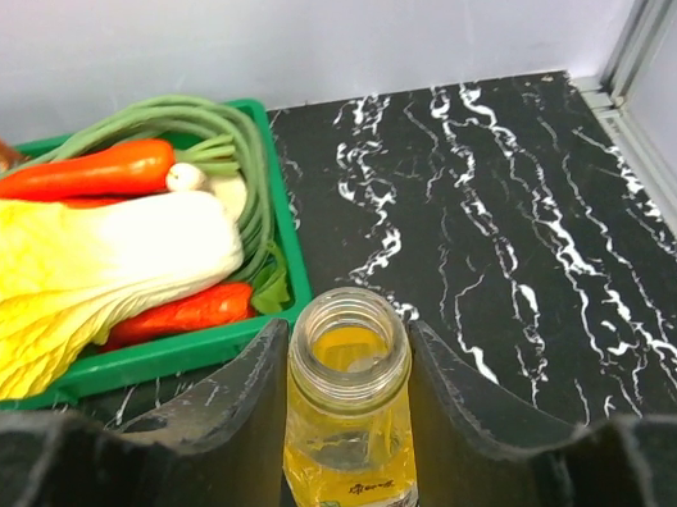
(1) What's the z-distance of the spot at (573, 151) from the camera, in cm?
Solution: 50.2
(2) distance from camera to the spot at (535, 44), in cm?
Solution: 54.9
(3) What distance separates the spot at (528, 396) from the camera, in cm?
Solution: 36.2
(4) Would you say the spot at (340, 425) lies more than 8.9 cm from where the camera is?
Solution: Yes
